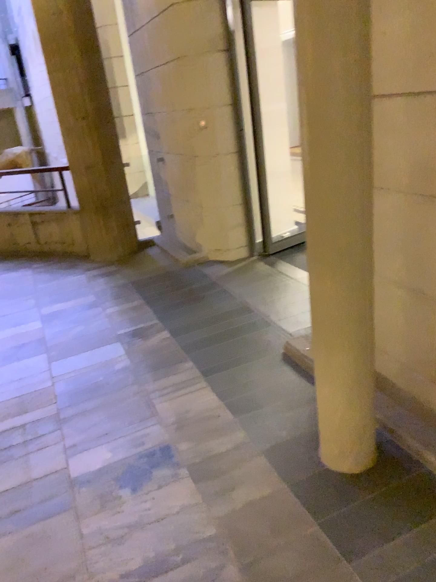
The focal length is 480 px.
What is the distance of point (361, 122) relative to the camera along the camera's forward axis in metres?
1.44

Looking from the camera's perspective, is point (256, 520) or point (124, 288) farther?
point (124, 288)

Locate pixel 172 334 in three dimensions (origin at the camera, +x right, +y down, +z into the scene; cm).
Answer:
(-29, 32, 314)

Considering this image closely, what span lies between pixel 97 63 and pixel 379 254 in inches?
135

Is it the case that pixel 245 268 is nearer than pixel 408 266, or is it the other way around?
pixel 408 266

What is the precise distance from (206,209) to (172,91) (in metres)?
1.10

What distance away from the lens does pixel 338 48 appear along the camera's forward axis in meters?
1.34

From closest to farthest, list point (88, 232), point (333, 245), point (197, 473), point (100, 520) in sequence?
point (333, 245) → point (100, 520) → point (197, 473) → point (88, 232)

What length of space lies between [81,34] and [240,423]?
3.73m

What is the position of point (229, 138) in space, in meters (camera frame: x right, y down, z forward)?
(0.10, -1.23, 4.07)

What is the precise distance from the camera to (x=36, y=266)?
4910 millimetres

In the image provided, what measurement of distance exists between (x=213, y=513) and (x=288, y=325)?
1491 millimetres

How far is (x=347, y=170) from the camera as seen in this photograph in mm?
1437

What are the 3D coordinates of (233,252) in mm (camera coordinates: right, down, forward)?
(153, -292, 4379)

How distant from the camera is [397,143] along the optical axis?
76.6 inches

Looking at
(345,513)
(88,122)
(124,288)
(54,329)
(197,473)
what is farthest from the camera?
(88,122)

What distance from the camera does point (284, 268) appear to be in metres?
4.03

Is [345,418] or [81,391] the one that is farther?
[81,391]

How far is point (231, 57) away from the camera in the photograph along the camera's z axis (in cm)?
388

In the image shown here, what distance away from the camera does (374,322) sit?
2285mm

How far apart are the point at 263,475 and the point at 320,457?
0.77ft

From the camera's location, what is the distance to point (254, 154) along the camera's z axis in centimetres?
414

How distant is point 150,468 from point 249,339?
1.14 meters
